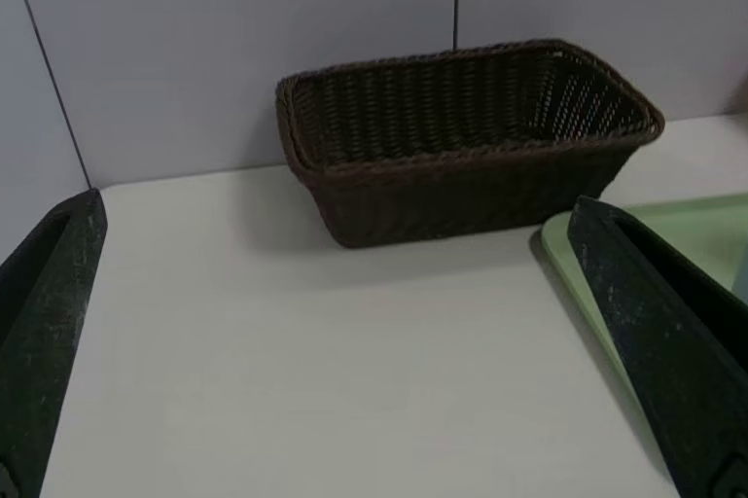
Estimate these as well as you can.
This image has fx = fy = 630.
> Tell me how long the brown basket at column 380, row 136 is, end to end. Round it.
29 cm.
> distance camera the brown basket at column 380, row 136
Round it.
64 cm.
